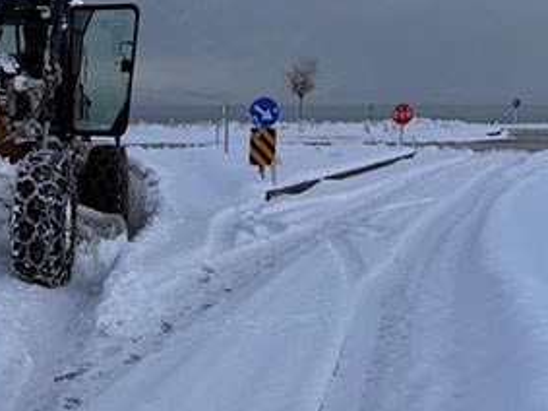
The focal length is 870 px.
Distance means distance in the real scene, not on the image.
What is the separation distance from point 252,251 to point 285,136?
1149 inches

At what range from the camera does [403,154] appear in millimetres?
24059

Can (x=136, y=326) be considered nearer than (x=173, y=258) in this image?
Yes

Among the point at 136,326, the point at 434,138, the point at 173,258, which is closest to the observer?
the point at 136,326

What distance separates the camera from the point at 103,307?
20.8ft

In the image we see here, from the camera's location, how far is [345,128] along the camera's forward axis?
48.4m

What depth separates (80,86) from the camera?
1032cm

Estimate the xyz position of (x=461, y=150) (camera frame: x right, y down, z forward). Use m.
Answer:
(5.73, -1.73, 29.00)

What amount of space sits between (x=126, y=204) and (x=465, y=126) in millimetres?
43253

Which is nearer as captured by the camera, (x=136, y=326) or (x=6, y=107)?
(x=136, y=326)

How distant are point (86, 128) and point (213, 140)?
75.2 feet

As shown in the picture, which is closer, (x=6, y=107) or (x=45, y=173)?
(x=45, y=173)

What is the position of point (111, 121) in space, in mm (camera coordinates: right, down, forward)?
(-2005, -1056, 10646)

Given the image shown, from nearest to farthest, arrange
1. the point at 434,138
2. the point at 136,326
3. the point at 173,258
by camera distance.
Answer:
the point at 136,326 → the point at 173,258 → the point at 434,138

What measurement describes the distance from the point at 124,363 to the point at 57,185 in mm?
2339

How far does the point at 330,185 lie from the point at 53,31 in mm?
7283

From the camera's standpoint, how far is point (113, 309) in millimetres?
6332

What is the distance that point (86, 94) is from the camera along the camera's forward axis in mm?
10484

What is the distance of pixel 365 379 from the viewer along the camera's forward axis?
5.18 m

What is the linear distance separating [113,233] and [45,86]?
183 centimetres

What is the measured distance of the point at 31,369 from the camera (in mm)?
5168

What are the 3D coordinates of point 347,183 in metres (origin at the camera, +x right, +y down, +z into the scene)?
(1.27, -0.40, 16.09)

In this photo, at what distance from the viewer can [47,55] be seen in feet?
31.7
